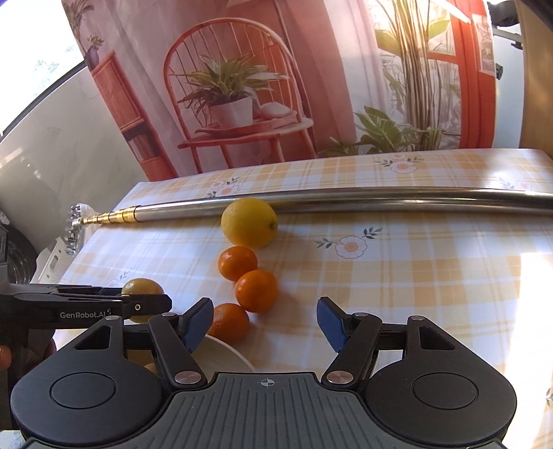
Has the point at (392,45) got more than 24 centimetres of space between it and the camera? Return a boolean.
true

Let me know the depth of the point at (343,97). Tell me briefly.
It's about 54.2 centimetres away.

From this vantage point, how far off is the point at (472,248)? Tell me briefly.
Estimated at 18.9 centimetres.

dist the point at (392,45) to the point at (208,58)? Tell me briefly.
About 46.3 centimetres apart.

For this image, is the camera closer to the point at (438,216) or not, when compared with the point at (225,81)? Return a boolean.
true

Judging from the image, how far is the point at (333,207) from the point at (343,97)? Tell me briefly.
Roughly 43.2 centimetres.

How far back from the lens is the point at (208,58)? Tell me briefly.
Depth: 55.6 centimetres.

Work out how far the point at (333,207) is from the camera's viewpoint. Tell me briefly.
Roughly 27.1 centimetres from the viewpoint.

